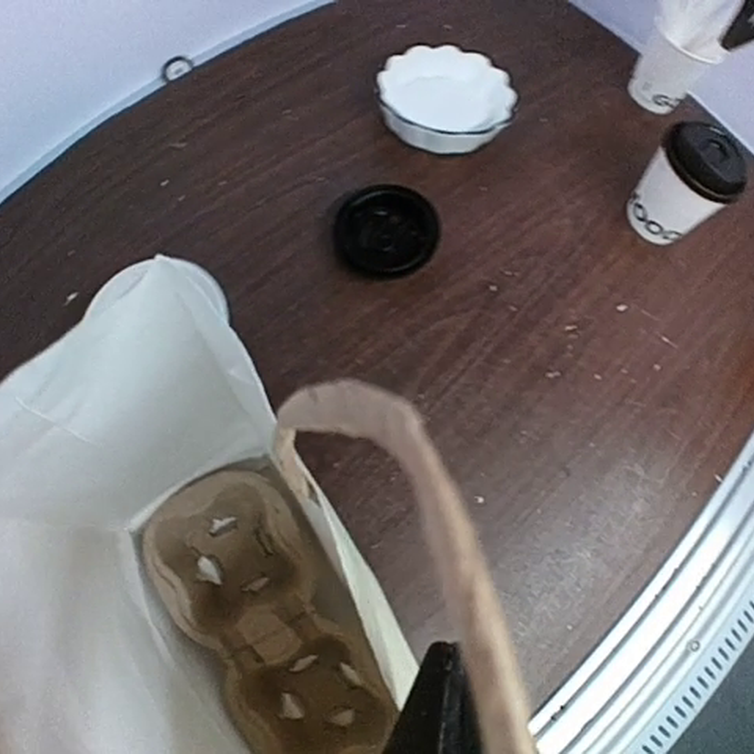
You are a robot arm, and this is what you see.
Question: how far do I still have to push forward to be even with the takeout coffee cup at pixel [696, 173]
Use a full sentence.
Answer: The takeout coffee cup at pixel [696, 173] lies ahead of the gripper tips, along the gripper axis, by 37 cm.

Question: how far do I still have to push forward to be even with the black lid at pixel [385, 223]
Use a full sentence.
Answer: The black lid at pixel [385, 223] lies ahead of the gripper tips, along the gripper axis, by 40 cm.

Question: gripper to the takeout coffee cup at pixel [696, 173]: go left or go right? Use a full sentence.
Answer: To grasp the takeout coffee cup at pixel [696, 173], the jaws have to slide right.

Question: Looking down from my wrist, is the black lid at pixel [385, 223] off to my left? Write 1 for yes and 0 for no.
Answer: 1

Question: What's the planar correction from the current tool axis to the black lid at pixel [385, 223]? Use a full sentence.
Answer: The gripper should go 7 cm to the left and 4 cm up.

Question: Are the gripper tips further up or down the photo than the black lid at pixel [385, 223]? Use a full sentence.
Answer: The gripper tips are further down in the photo.

